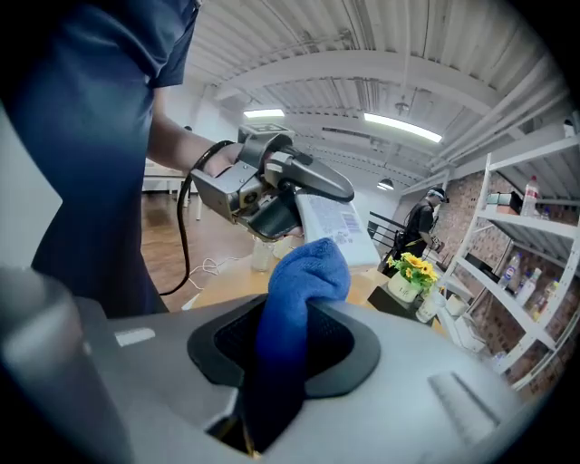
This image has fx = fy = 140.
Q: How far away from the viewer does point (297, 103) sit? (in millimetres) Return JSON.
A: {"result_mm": 2653}
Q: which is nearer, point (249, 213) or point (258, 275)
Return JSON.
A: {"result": "point (249, 213)"}
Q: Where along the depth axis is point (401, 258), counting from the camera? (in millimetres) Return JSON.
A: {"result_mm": 458}
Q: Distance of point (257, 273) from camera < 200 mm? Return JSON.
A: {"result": false}
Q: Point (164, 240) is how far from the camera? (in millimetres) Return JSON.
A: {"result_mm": 1550}
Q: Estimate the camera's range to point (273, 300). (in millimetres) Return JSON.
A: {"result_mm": 87}
